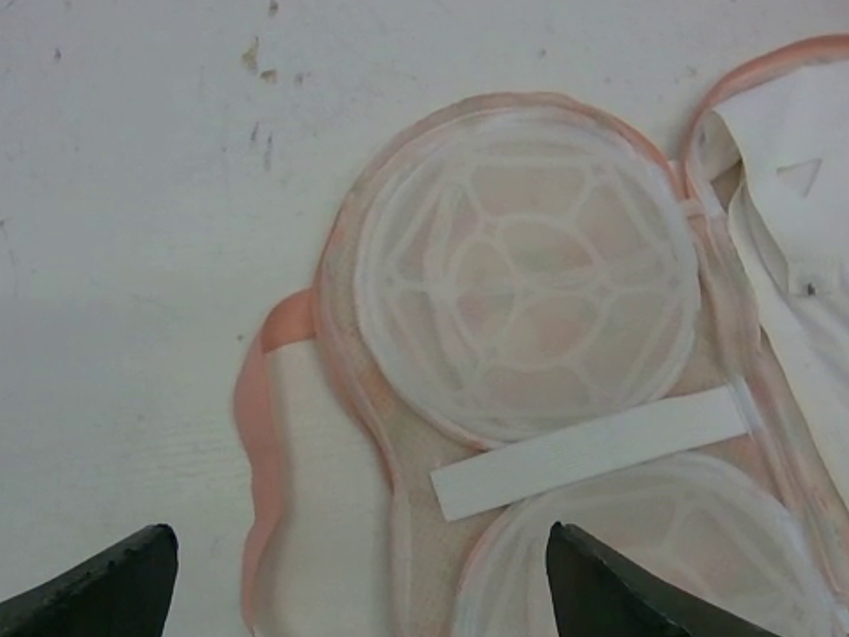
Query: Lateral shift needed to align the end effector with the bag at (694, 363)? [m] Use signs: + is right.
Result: 0.132
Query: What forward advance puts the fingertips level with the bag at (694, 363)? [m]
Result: 0.134
